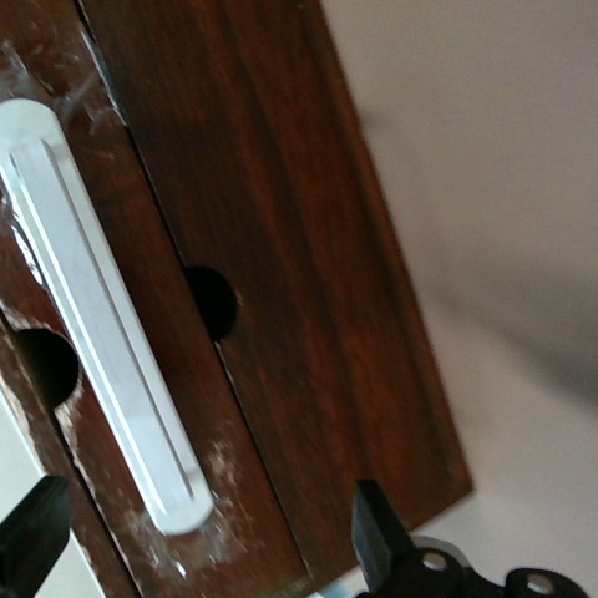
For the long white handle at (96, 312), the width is 2.9 centimeters.
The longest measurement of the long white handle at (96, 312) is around 21.4 centimeters.
